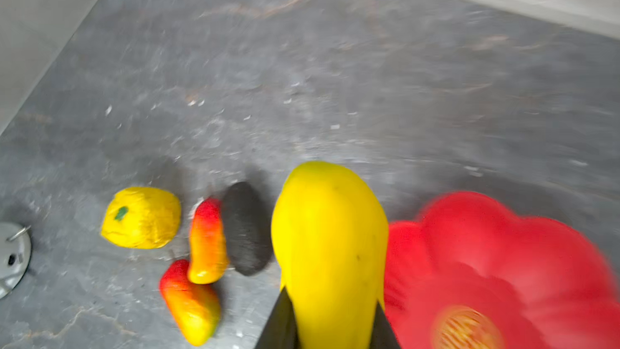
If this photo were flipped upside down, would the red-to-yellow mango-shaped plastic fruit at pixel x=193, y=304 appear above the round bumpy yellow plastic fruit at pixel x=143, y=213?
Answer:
Yes.
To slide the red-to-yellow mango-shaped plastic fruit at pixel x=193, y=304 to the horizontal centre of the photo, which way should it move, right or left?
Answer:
Right.
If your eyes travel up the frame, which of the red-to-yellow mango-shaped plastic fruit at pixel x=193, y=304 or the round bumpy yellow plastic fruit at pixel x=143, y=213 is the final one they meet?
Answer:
The round bumpy yellow plastic fruit.
